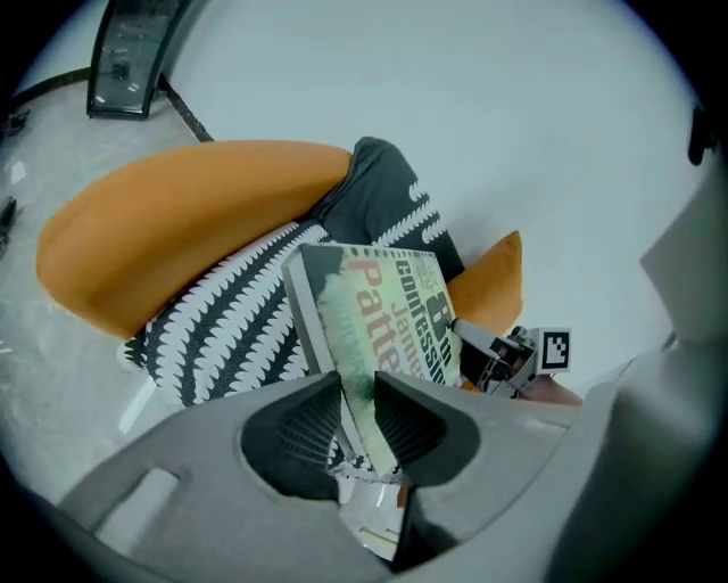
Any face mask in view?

no

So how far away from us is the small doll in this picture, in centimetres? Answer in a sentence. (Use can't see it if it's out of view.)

can't see it

